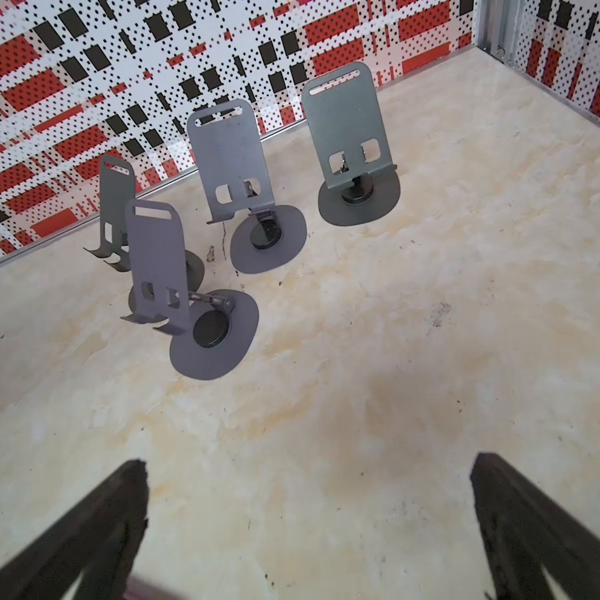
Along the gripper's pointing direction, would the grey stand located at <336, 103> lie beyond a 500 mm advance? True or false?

false

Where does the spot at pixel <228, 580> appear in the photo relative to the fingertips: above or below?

below

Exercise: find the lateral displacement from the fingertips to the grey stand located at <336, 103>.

24 mm right

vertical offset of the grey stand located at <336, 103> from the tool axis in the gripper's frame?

94 mm up

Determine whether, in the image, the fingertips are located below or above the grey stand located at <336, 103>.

below

